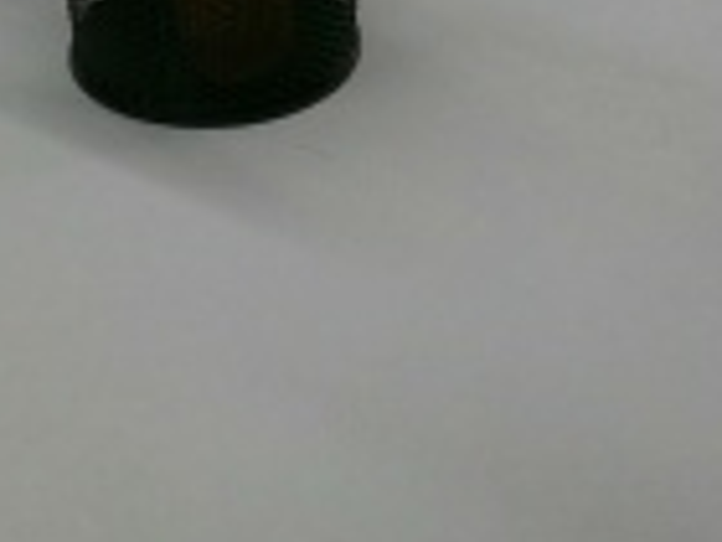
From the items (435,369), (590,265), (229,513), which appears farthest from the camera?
(590,265)

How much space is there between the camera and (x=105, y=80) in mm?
294

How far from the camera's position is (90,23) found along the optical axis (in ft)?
0.945

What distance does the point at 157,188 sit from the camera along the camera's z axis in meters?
0.271

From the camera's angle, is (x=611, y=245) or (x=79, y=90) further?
(x=79, y=90)

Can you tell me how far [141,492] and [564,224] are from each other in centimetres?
11.9

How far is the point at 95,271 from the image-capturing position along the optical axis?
246mm

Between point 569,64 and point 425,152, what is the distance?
61mm

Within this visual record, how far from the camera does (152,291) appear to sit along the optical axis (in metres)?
0.242

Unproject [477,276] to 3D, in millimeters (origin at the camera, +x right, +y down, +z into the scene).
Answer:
(24, 1, 251)

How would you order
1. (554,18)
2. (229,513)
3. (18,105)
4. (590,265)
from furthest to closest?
(554,18) > (18,105) > (590,265) > (229,513)

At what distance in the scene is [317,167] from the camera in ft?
0.918

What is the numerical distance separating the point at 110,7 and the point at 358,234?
0.087 meters

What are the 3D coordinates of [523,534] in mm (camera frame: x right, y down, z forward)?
(27, 45, 199)

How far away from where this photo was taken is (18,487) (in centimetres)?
19.8

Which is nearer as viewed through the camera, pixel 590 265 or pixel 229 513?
pixel 229 513

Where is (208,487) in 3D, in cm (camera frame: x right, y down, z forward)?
(-2.8, 3.9, 20.2)

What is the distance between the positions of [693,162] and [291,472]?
0.453ft

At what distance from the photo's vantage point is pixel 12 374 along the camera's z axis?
220mm

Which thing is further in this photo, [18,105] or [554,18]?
[554,18]

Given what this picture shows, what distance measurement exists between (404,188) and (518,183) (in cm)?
2.7

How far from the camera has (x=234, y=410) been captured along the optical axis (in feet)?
0.711

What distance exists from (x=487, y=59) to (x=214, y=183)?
0.308ft
